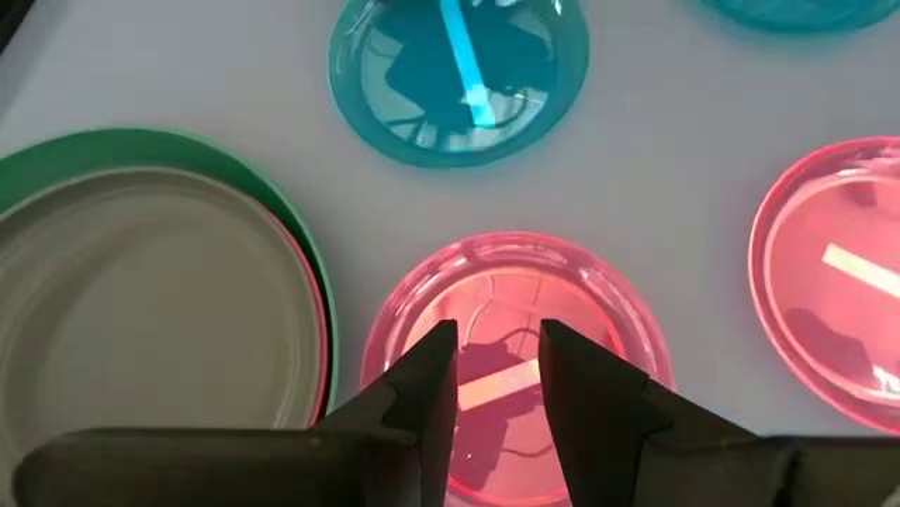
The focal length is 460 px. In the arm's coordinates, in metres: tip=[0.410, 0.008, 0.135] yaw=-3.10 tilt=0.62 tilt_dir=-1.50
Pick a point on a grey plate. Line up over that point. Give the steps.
Grey plate: at (141, 295)
Spot straight below the gripper: (481, 361)
Gap right in the image ≈ -0.170 m
Gap up in the image ≈ 0.032 m
Image right, in the arm's axes = (cos(yaw), sin(yaw)) = (cos(-3.10), sin(-3.10)) = (-0.999, -0.042)
Image up, in the arm's axes = (-sin(yaw), cos(yaw)) = (0.042, -0.999)
Move = gap right · image right + gap up · image up = -0.170 · (-0.999, -0.042) + 0.032 · (0.042, -0.999) = (0.171, -0.025) m
New position = tip + move = (0.410, 0.008) + (0.171, -0.025) = (0.581, -0.017) m
Distance to move = √(0.171² + (-0.025)²) = 0.173 m
Lined up before the move (within 0.02 m)? 0.173 ≥ 0.02, so no
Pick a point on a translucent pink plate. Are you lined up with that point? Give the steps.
Translucent pink plate: at (513, 317)
Spot straight below the gripper: (481, 361)
Gap right in the image ≈ 0.017 m
Gap up in the image ≈ 0.022 m
Image right, in the arm's axes = (cos(yaw), sin(yaw)) = (cos(-3.10), sin(-3.10)) = (-0.999, -0.042)
Image up, in the arm's axes = (-sin(yaw), cos(yaw)) = (0.042, -0.999)
Move = gap right · image right + gap up · image up = 0.017 · (-0.999, -0.042) + 0.022 · (0.042, -0.999) = (-0.016, -0.023) m
New position = tip + move = (0.410, 0.008) + (-0.016, -0.023) = (0.394, -0.015) m
Distance to move = √((-0.016)² + (-0.023)²) = 0.028 m
Lined up (within 0.02 m)? 0.028 ≥ 0.02, so no
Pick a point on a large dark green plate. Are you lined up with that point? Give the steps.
Large dark green plate: at (304, 241)
Spot straight below the gripper: (481, 361)
Gap right in the image ≈ -0.089 m
Gap up in the image ≈ 0.059 m
Image right, in the arm's axes = (cos(yaw), sin(yaw)) = (cos(-3.10), sin(-3.10)) = (-0.999, -0.042)
Image up, in the arm's axes = (-sin(yaw), cos(yaw)) = (0.042, -0.999)
Move = gap right · image right + gap up · image up = -0.089 · (-0.999, -0.042) + 0.059 · (0.042, -0.999) = (0.091, -0.055) m
New position = tip + move = (0.410, 0.008) + (0.091, -0.055) = (0.501, -0.047) m
Distance to move = √(0.091² + (-0.055)²) = 0.106 m
Lined up (within 0.02 m)? 0.106 ≥ 0.02, so no
